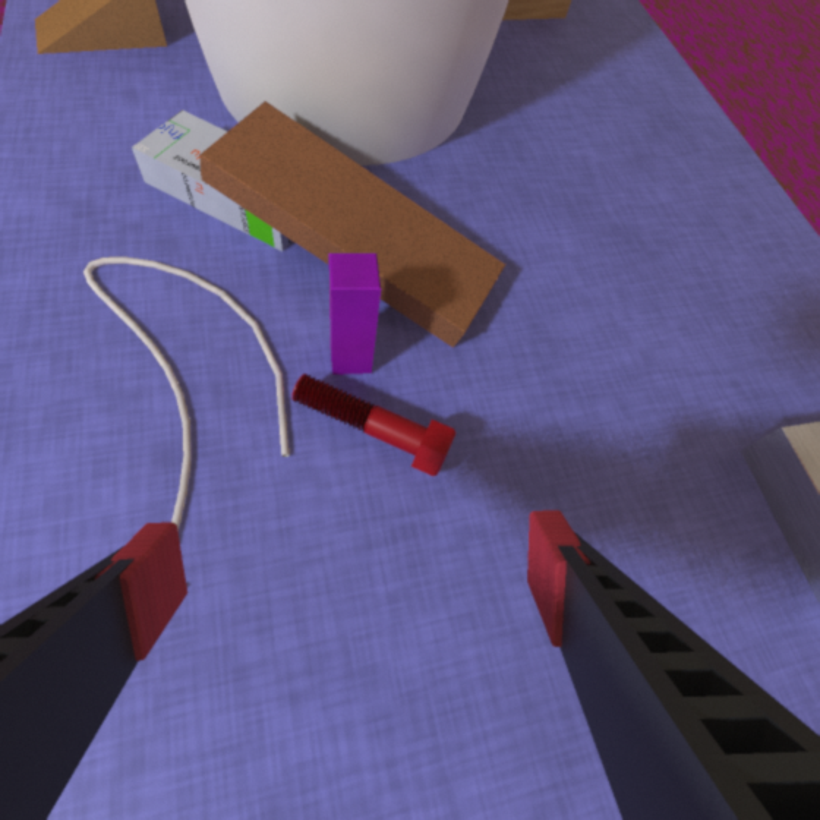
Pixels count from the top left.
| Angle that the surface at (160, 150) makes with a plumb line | 90° |
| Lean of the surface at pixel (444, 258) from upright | 79° |
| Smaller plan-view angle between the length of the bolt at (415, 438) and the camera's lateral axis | 23° |
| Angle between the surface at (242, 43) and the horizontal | 83° |
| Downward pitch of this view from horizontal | 62° |
